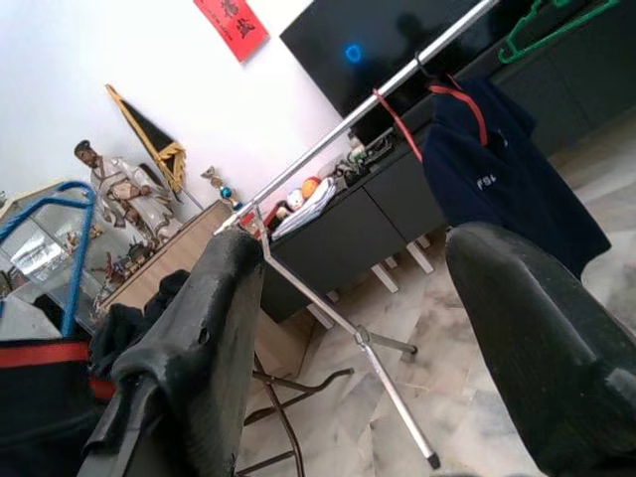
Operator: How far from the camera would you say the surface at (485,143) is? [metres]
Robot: about 0.839 metres
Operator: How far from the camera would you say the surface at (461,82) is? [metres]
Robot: about 0.832 metres
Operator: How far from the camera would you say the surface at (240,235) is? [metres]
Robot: about 0.096 metres
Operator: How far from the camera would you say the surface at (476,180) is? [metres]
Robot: about 0.817 metres
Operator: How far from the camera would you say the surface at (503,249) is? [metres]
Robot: about 0.081 metres
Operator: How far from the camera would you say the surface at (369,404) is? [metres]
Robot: about 1.328 metres
